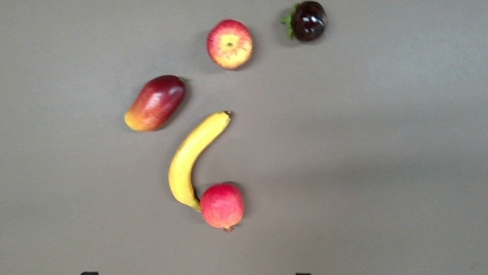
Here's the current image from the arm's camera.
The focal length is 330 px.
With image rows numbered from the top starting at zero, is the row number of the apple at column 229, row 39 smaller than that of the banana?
Yes.

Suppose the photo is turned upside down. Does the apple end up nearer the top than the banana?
No.

